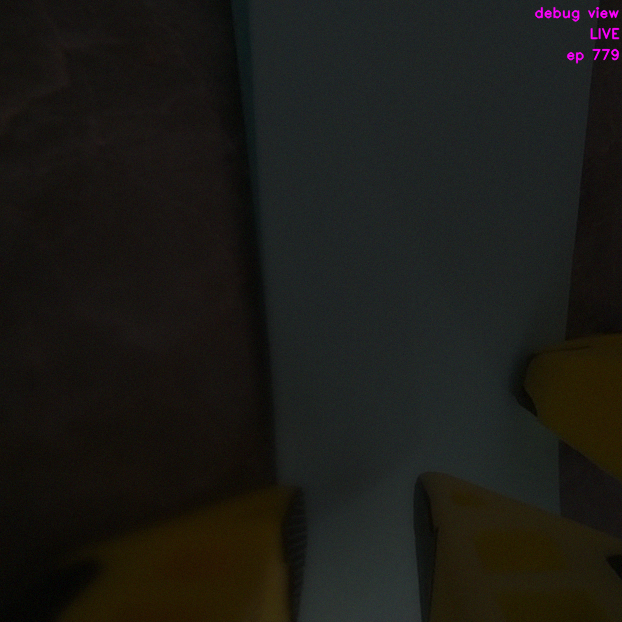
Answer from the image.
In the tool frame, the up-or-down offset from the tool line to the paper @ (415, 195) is 4.8 cm up.
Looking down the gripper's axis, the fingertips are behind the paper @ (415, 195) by 3.4 cm.
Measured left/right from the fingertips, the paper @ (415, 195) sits 1.1 cm to the right.
